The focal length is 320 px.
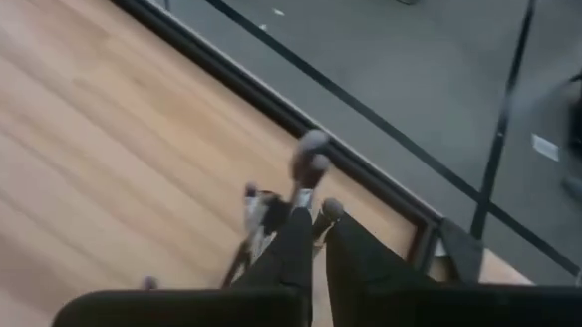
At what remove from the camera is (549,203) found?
1877 mm

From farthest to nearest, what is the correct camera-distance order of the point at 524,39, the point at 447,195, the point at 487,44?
the point at 524,39 → the point at 487,44 → the point at 447,195

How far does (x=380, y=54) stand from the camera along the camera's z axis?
1.946 metres

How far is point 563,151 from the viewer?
2167 mm

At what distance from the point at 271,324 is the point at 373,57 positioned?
2041 mm

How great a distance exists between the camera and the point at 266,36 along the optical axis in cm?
168.9

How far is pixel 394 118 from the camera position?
1743 millimetres

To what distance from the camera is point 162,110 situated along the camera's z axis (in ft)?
1.118

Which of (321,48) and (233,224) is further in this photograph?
(321,48)

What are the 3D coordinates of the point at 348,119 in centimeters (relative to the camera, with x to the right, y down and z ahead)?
(28.7, -22.2, 162.8)

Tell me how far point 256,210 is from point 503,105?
2453 mm

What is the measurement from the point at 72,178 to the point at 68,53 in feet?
0.474

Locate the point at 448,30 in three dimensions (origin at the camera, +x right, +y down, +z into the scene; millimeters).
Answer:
(1138, -959, 2342)

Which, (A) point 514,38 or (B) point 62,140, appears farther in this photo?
(A) point 514,38

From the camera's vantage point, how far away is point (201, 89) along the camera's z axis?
14.53 inches

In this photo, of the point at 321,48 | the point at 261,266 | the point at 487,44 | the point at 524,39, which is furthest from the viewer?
the point at 524,39

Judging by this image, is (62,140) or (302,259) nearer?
(302,259)

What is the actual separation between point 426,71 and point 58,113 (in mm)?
2093

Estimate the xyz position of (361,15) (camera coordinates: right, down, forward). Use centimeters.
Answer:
(44.4, -93.6, 205.0)

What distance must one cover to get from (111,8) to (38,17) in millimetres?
74

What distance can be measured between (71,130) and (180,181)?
0.113 meters

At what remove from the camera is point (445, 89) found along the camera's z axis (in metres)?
2.020

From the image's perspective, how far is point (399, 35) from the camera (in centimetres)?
209.7
